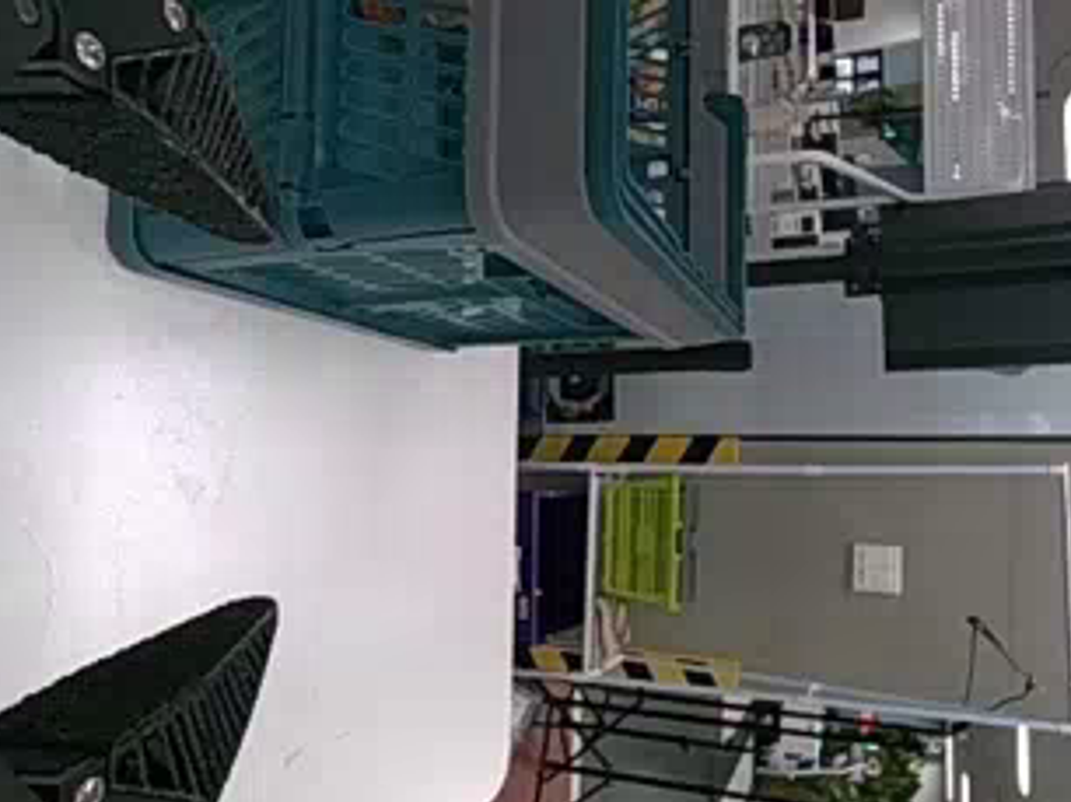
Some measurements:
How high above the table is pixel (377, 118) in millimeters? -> about 131mm
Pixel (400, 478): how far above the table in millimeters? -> about 0mm
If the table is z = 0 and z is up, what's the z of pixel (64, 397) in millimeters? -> about 0mm
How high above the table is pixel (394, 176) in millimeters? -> about 146mm
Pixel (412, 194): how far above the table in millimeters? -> about 157mm
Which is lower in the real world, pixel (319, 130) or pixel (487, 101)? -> pixel (319, 130)
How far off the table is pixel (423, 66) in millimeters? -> about 152mm
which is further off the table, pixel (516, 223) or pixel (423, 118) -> pixel (516, 223)
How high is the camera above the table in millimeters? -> about 324mm
